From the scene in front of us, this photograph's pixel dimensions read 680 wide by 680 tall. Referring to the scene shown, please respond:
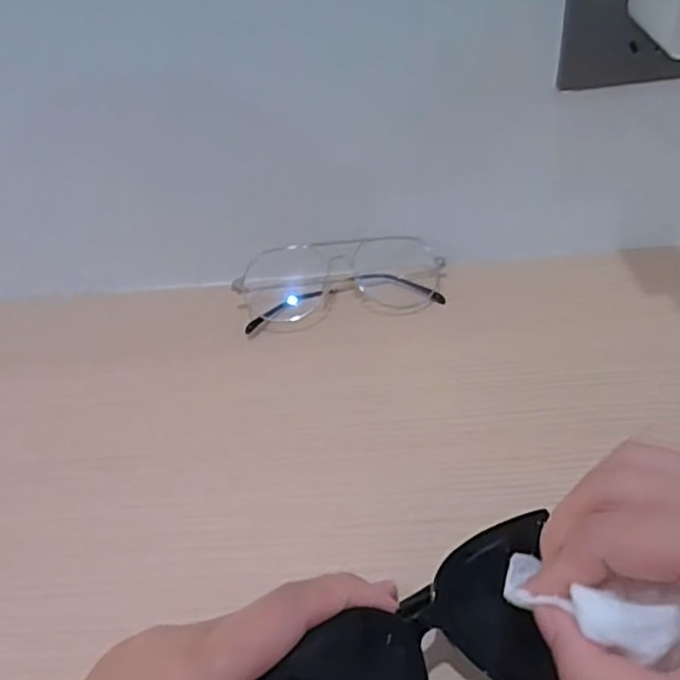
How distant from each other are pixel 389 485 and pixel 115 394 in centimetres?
16.7

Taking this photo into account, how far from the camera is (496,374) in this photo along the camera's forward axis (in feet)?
1.168

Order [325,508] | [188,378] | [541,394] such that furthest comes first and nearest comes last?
1. [188,378]
2. [541,394]
3. [325,508]

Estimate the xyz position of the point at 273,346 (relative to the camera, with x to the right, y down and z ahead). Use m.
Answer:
(-0.041, 0.004, 0.394)

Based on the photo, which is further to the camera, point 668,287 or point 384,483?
point 668,287

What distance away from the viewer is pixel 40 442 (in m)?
0.348

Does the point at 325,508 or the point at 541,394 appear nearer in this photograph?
the point at 325,508

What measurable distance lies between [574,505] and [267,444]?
0.539ft

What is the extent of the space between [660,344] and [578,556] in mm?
184

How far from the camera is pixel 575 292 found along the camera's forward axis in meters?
0.393

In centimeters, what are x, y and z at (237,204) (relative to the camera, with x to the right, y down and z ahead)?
(-16.1, -21.2, 101.1)

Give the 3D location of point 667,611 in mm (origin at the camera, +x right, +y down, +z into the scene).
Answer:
(103, 85, 203)

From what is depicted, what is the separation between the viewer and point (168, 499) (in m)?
0.317

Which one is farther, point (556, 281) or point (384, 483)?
point (556, 281)

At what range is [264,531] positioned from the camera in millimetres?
304

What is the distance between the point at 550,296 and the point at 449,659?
0.224 meters

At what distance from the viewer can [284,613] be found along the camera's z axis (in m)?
0.214

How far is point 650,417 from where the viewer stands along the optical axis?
1.052 ft

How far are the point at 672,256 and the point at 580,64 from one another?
14.5 cm

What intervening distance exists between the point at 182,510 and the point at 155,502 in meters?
0.014

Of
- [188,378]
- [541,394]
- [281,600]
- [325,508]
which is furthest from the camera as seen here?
[188,378]

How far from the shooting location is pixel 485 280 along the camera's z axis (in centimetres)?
41.4

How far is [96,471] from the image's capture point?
1.082 feet
